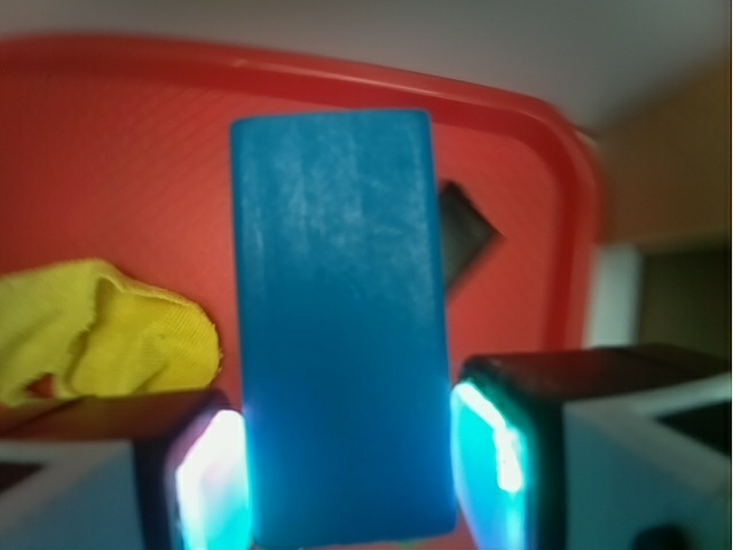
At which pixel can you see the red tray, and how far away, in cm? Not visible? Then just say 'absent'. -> [116, 150], 19.1 cm
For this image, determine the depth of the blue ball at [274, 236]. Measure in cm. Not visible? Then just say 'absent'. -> absent
